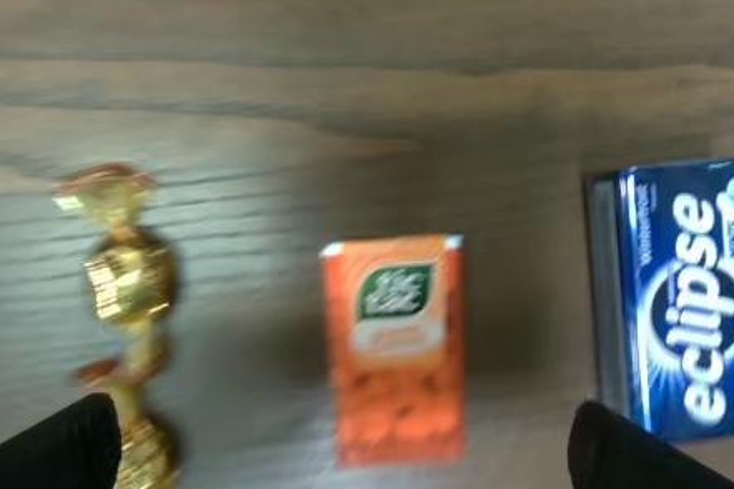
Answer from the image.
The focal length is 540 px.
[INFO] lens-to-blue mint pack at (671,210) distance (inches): 6
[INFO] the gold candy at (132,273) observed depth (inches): 6
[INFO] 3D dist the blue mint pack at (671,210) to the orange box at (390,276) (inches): 3
